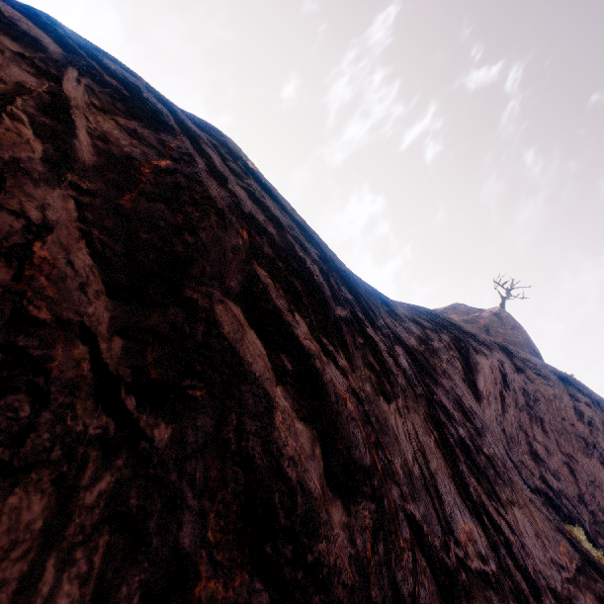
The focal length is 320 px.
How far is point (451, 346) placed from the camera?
286 inches

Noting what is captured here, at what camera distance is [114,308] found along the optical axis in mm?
779

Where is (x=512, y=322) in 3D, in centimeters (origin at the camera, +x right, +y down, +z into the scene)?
(1518, 149, 2268)

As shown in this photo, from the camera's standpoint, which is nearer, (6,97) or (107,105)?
(6,97)

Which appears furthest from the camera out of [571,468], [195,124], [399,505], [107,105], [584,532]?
[571,468]

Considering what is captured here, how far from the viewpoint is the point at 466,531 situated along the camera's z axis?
1987 mm

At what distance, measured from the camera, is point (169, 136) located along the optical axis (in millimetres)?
1468

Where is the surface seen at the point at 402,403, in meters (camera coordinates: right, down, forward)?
(0.73, 0.74, 2.29)

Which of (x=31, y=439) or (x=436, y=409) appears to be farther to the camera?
(x=436, y=409)

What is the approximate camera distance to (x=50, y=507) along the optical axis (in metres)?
0.53

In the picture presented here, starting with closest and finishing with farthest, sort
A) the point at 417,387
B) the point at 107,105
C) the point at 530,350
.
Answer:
the point at 107,105 < the point at 417,387 < the point at 530,350

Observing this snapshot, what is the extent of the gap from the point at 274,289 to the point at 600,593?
5.25 m

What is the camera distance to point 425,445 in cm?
224

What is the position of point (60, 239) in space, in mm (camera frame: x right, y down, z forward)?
(-583, -151, 770)

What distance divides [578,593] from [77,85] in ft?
18.7

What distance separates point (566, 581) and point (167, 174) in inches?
203

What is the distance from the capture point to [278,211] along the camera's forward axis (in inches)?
91.5

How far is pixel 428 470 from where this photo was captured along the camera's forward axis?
6.50 feet

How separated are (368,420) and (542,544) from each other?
3.69 metres

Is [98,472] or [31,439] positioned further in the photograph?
[98,472]

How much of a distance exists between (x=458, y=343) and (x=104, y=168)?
27.0 ft

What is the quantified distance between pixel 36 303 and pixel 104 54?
5.30 feet

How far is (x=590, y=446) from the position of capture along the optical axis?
34.4 feet
